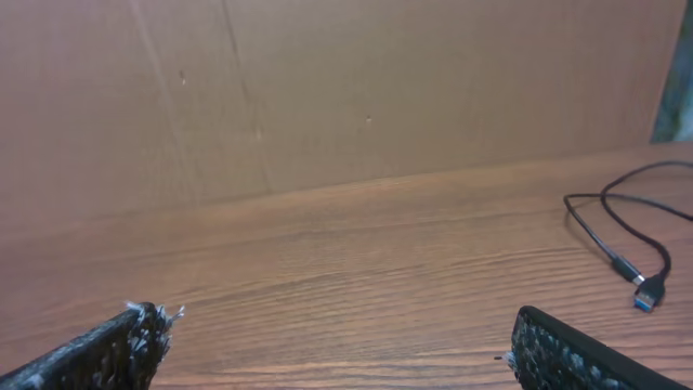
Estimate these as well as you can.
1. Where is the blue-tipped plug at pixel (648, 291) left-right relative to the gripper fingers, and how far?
Close to 26.4cm to the right.
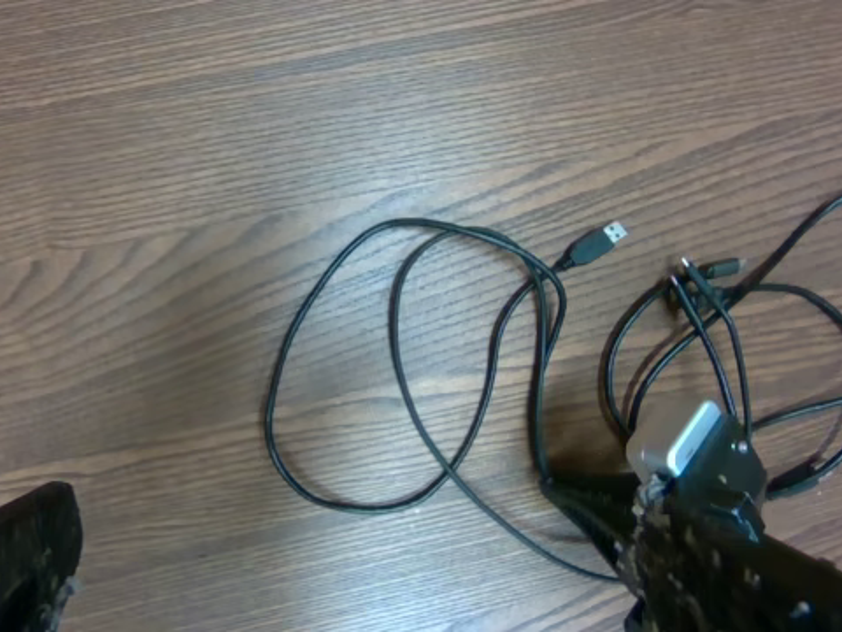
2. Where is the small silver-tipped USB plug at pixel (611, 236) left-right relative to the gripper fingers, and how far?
Close to 15.7cm to the right.
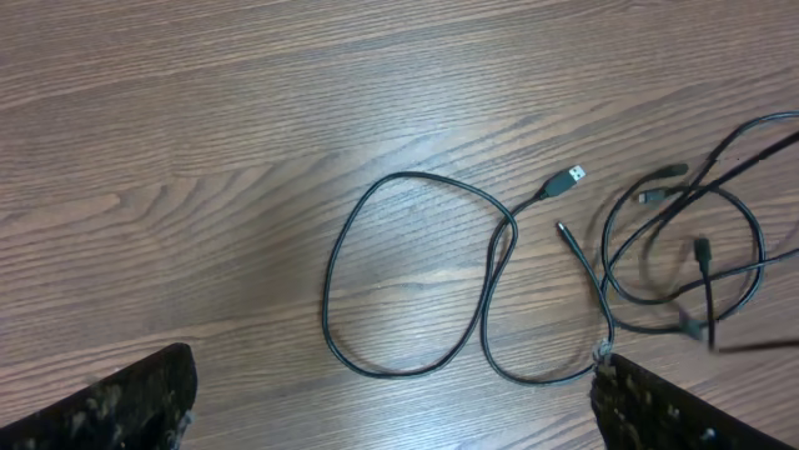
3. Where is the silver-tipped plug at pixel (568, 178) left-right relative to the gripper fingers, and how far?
Close to 15.0cm to the right.
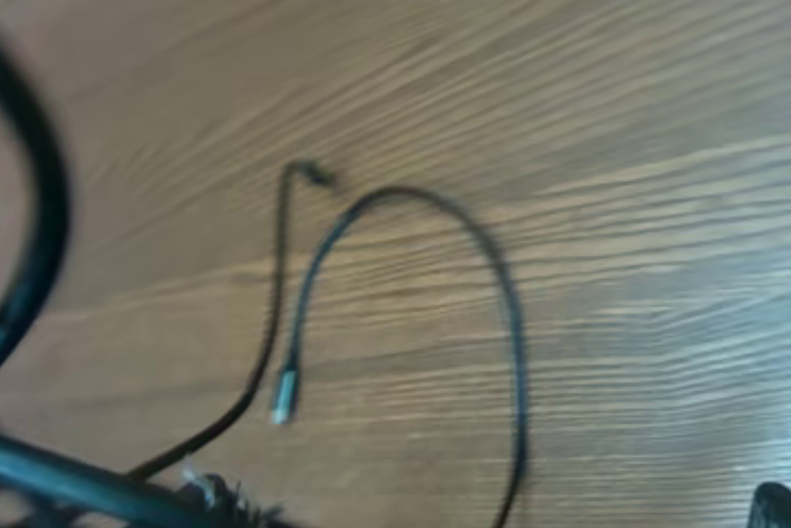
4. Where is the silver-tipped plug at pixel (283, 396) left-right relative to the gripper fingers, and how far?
Close to 12.8cm to the left.
